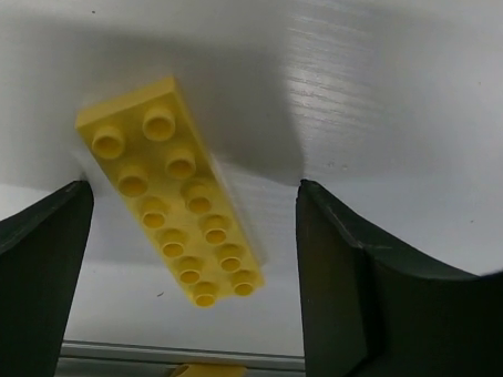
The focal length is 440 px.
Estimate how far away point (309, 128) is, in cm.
14.3
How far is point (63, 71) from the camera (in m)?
0.126
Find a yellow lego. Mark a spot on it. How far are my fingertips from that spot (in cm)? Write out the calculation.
Where the fingertips would meet: pixel (179, 192), depth: about 14.9 cm
Yellow lego: pixel (142, 136), depth: about 13.0 cm
Ahead = object depth - fingertip depth = 13.0 - 14.9 = -1.9 cm
Right of the fingertips: about -1.0 cm
Down from the fingertips: about -1.9 cm
Distance = sqrt(ahead^2 + right^2 + down^2) = sqrt((-1.9)^2 + (-1.0)^2 + (-1.9)^2) = 2.9 cm
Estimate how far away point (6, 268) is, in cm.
9.1
